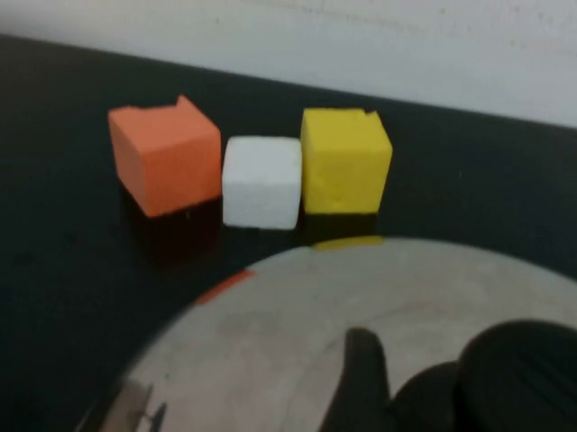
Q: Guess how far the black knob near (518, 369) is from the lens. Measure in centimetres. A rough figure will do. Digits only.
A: 10
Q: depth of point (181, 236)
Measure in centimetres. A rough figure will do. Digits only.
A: 23
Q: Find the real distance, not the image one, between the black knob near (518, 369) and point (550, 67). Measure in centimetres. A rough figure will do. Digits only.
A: 29
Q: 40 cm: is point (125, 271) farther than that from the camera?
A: nope
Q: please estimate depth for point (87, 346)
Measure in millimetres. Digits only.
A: 181
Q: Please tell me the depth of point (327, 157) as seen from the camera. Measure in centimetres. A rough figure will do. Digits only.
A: 23
